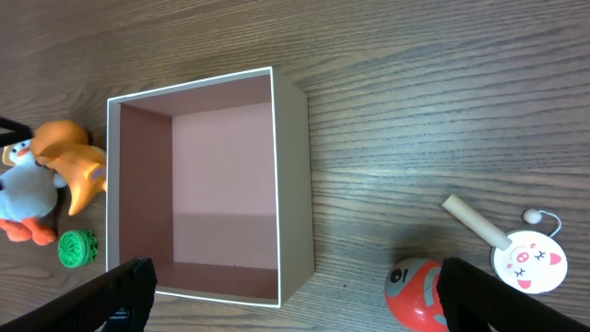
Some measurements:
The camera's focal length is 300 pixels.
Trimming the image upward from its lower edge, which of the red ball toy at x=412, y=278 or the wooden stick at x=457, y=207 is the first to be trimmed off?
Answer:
The red ball toy
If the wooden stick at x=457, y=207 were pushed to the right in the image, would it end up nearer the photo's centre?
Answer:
No
